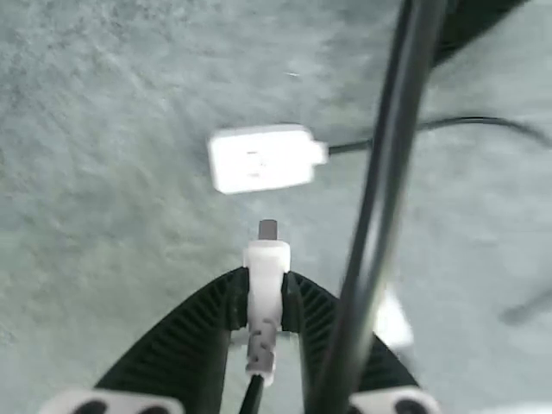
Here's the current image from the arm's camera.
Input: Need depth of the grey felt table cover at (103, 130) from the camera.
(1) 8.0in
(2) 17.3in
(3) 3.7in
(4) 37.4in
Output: 1
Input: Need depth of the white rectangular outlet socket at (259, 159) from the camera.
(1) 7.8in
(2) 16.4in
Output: 1
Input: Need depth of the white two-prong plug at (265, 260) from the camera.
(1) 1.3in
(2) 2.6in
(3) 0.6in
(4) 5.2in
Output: 4
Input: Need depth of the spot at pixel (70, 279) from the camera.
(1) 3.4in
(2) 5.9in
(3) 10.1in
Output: 3
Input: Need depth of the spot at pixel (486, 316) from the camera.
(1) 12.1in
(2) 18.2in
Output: 1
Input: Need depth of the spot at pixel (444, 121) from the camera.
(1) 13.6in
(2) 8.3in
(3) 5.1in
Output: 2
